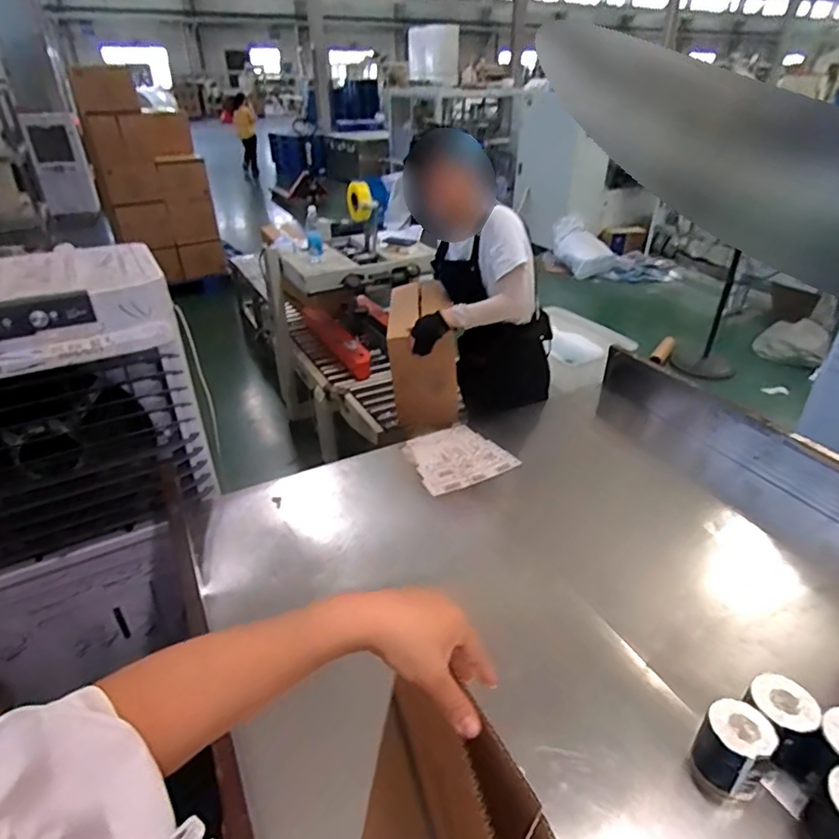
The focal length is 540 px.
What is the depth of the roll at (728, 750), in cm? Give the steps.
Edge pixels: (750, 704), (708, 795)
True span ≈ 15.8 cm
Span in the image = √((750 − 708)² + (795 − 704)²) = 100 px
Distance from the camera = focal length × true span ÷ span in the image = 540 × 15.8 ÷ 100 = 85.3 cm
